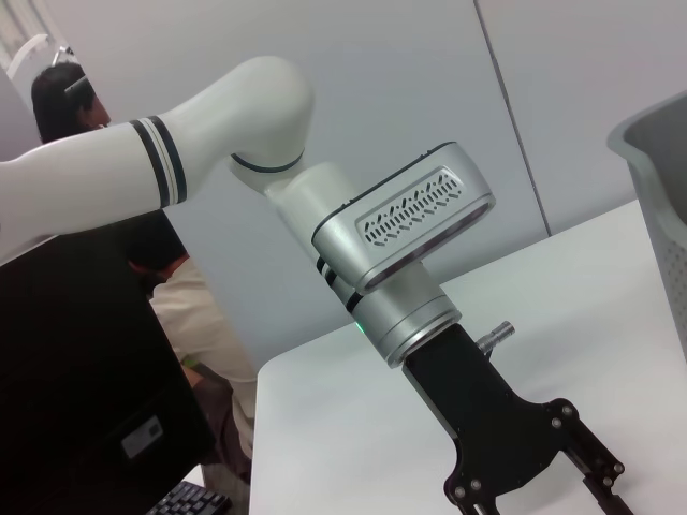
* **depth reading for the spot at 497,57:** 0.67 metres
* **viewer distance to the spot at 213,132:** 0.43 metres
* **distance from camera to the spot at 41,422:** 0.68 metres
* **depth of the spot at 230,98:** 0.43 metres
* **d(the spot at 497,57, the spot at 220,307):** 0.41 metres
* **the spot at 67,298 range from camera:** 0.68 metres
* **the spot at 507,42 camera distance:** 0.67 metres
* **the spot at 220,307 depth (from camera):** 0.76 metres
